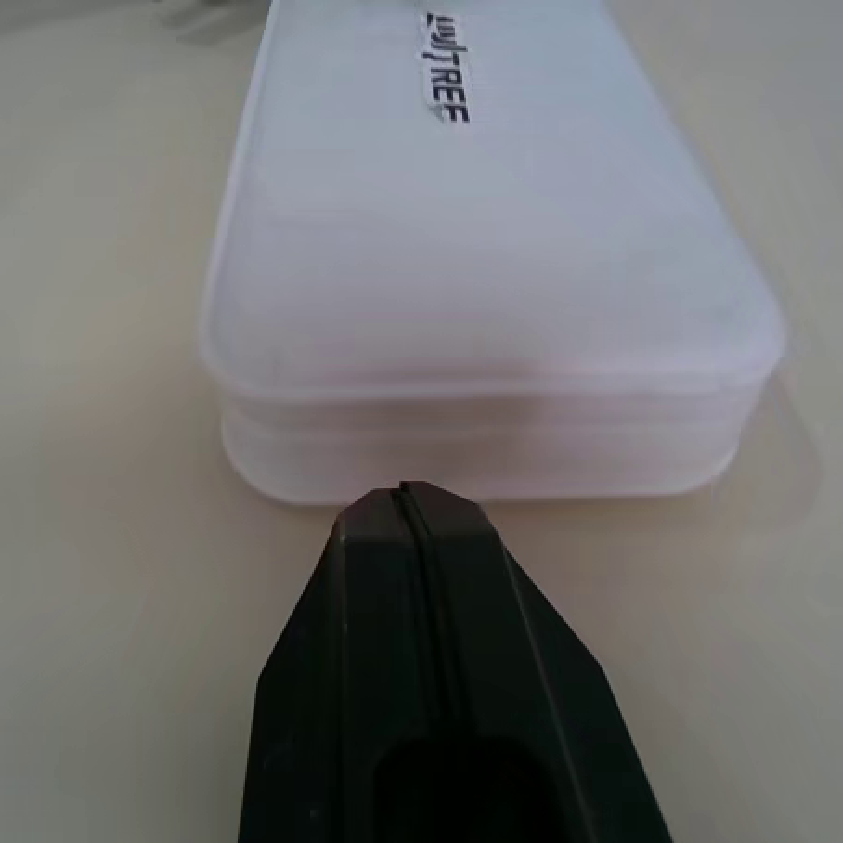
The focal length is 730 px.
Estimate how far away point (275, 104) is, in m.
0.131
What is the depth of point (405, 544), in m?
0.071
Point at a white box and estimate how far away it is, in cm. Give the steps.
Pixel: (448, 184)
Endpoints: (214, 251), (747, 251)
Span in pixels = 747 − 214 = 533 px
Real span ≈ 7.8 cm
Depth = focal length × real span ÷ span in pixels = 730 × 7.8 ÷ 533 = 10.7 cm
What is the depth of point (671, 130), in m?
0.127
